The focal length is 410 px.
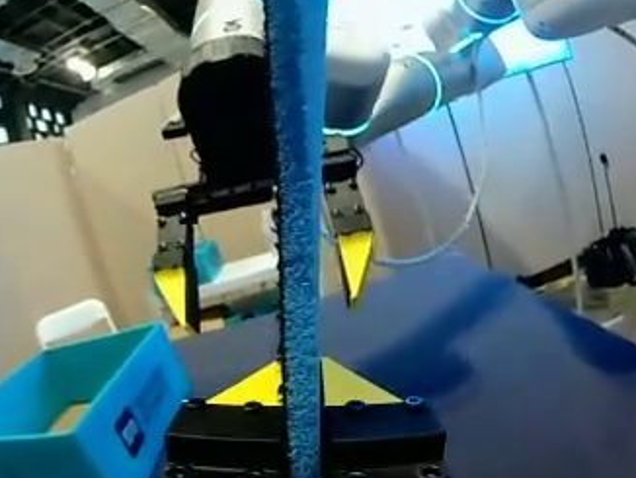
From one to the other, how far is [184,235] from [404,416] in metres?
0.19

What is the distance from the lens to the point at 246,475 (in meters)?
0.07

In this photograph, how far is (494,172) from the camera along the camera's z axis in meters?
2.06

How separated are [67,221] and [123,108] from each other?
2.806 feet

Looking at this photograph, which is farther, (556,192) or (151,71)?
(151,71)

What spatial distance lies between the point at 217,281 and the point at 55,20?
5.58 m

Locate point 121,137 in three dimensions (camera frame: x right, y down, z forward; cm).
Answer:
(-125.7, -63.2, 237.7)

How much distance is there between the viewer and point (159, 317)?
191.5 cm

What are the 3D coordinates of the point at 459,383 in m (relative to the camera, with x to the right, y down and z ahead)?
(0.184, 0.191, 0.496)

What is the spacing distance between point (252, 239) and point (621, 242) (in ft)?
6.94

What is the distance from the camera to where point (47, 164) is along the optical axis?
2334 millimetres

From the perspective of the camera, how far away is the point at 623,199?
6.615 ft

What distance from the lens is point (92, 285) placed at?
248.8cm

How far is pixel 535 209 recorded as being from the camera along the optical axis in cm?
207.6

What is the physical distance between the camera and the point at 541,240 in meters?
2.11

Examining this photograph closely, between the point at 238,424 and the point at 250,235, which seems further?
the point at 250,235

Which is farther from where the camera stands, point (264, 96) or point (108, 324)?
point (108, 324)
